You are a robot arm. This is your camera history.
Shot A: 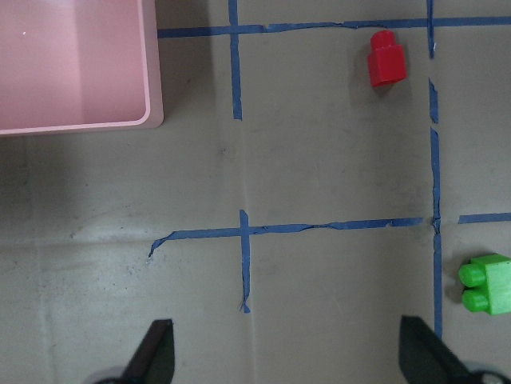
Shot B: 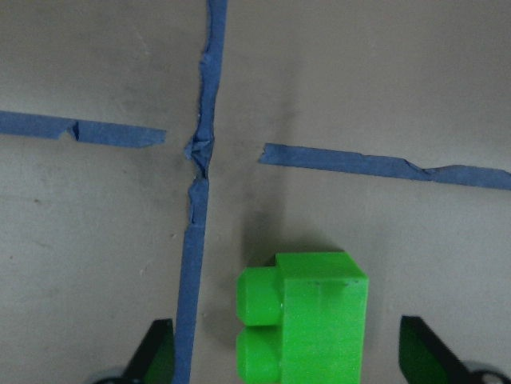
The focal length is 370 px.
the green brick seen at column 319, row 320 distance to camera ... 162 millimetres
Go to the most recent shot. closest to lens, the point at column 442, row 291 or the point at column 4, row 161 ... the point at column 4, row 161
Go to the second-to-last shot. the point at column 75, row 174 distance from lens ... 439 millimetres
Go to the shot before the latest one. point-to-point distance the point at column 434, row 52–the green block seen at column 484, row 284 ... 283 millimetres
